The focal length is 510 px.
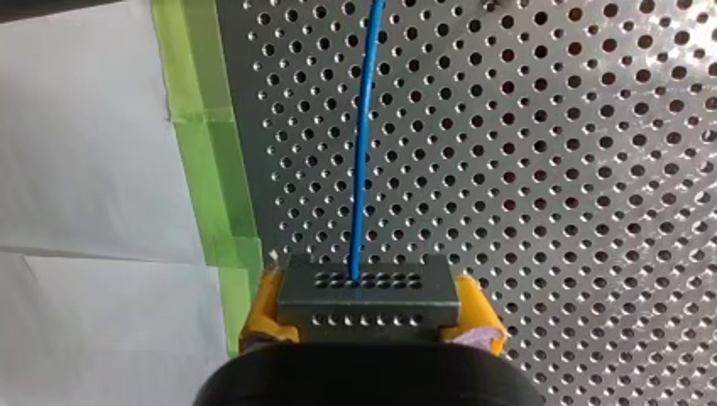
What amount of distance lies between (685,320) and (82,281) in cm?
49.3

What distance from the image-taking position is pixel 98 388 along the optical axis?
520 millimetres

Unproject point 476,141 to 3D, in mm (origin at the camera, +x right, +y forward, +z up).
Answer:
(79, 349, 52)

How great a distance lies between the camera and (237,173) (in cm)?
39.3

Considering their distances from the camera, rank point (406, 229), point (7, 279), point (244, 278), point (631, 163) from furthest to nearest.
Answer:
1. point (7, 279)
2. point (244, 278)
3. point (406, 229)
4. point (631, 163)

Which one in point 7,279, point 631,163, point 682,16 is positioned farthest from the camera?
point 7,279

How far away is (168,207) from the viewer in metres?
0.417

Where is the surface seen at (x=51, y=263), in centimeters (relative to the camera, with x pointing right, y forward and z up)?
(-27.9, 46.2, -4.1)

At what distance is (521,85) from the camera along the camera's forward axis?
33.1 centimetres

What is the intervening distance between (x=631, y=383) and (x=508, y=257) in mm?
134

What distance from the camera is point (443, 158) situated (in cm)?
35.7

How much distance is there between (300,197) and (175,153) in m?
0.106

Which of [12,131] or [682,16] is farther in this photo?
[12,131]

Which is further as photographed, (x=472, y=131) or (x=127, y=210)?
(x=127, y=210)

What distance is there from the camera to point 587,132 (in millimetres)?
333

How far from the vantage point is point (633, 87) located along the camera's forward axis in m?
0.319

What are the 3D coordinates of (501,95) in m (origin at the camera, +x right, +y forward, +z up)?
(0.093, 0.336, 0.080)

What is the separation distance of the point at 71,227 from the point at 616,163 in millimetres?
441

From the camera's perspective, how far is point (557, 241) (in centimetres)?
36.4

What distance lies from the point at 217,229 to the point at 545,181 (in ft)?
0.831

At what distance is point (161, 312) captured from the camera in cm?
45.8

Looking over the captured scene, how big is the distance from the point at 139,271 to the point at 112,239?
3.6cm
